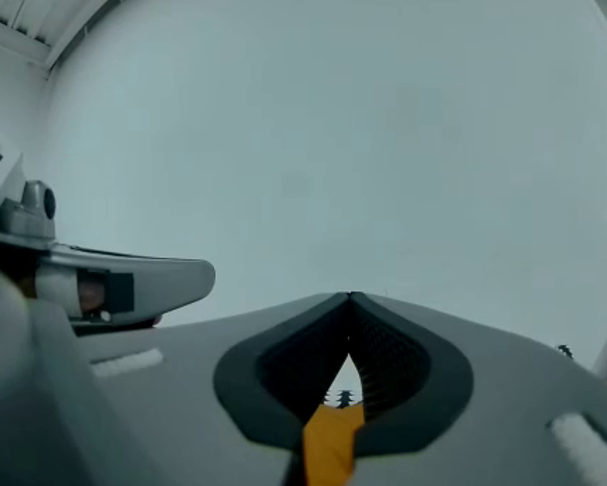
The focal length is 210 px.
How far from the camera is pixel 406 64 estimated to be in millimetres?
365

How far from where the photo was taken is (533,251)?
1.155 feet

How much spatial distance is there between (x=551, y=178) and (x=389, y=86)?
501 millimetres

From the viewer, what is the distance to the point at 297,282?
1.829ft

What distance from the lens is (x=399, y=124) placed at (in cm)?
40.6

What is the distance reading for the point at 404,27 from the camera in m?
0.338

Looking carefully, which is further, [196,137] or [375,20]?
[196,137]

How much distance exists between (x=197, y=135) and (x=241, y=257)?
38.8 cm

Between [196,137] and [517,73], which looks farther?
[196,137]

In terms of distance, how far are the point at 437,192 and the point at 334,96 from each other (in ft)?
1.143

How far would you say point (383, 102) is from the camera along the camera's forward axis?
0.406 metres

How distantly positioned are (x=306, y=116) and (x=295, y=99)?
0.062m

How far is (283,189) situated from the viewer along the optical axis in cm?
52.7

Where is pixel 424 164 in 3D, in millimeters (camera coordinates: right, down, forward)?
(273, -173, 406)

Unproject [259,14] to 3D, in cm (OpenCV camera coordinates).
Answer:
(-19.5, -71.6, 46.0)

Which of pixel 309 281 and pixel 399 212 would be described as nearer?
pixel 399 212

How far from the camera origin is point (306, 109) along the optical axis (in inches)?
18.55

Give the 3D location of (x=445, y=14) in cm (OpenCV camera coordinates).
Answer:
(36.7, -62.5, 28.5)

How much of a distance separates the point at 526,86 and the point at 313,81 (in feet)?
1.958

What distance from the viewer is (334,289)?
52.9 centimetres

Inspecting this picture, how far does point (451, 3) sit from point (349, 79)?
43.2 cm
